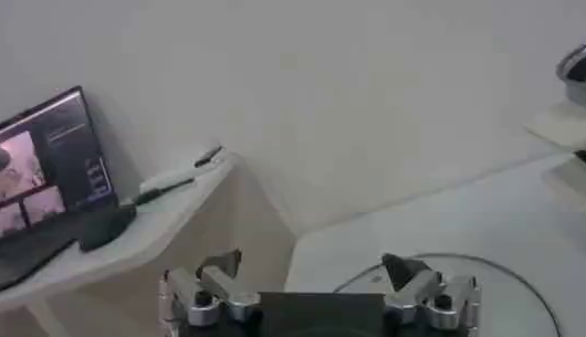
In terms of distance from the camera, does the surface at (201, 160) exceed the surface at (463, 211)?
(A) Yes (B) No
(A) Yes
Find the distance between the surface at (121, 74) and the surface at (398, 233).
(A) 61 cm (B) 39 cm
(A) 61 cm
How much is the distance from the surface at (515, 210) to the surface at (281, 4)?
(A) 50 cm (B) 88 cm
(A) 50 cm
